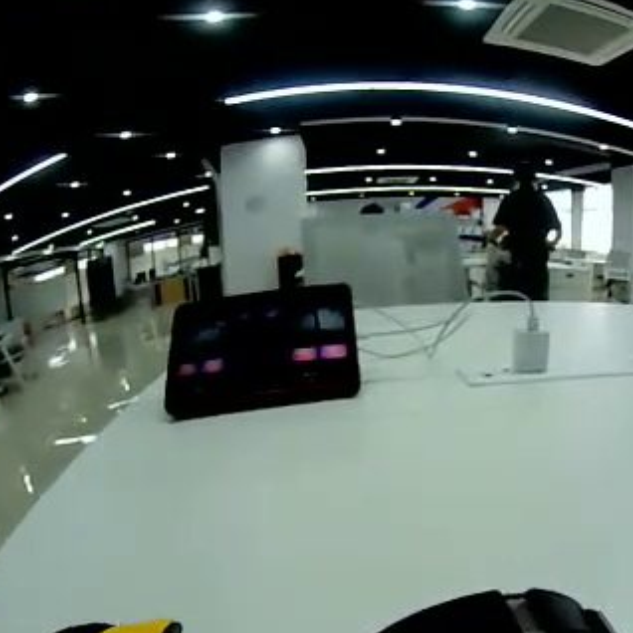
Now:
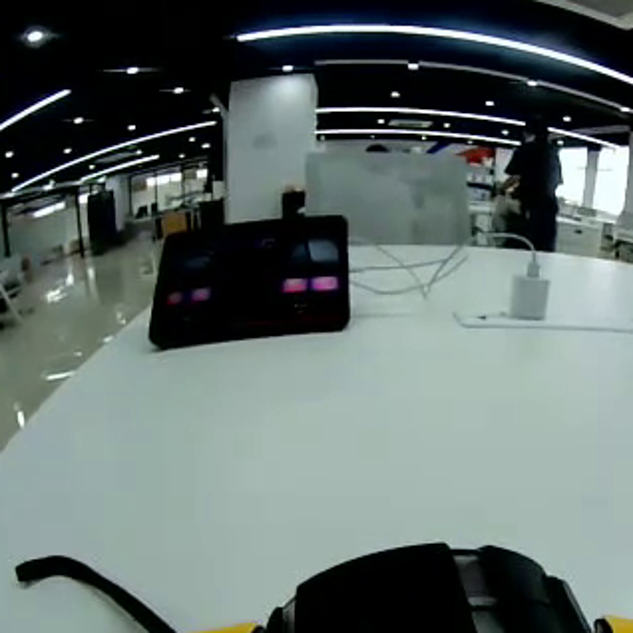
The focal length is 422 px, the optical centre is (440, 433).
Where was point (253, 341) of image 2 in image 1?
[268, 409]
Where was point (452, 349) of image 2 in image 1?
[462, 407]
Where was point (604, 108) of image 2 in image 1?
[583, 147]
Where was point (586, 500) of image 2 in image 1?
[602, 541]
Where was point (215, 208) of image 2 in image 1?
[213, 273]
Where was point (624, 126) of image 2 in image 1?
[604, 163]
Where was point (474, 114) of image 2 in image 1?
[459, 166]
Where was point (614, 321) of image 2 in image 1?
[613, 364]
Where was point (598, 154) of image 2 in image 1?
[582, 194]
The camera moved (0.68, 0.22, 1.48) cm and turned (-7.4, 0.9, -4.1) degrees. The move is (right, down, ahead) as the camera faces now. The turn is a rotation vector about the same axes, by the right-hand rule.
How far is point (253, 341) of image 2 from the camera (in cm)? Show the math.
Match in image 1: (268, 409)
Lens distortion: too large to triangulate
Estimated depth ≈ 41.1 cm
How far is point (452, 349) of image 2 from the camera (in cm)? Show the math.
Match in image 1: (462, 407)
Lens distortion: small
Corrected for the turn = (462, 407) rotated by (7.4, -0.9, 4.1) degrees = (459, 353)
Parallax in x = 459 − 452 = 7 px, too small to triangulate
Estimated depth ≈ 40.8 cm
